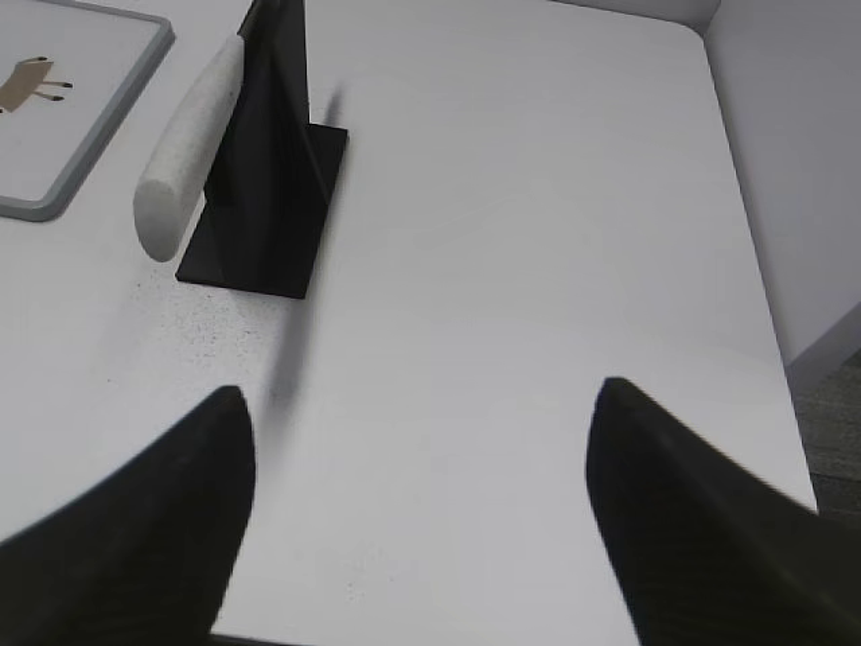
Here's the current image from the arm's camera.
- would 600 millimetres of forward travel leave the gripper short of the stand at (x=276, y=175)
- no
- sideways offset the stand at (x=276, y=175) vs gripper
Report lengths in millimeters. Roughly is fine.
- That's 86 millimetres left.
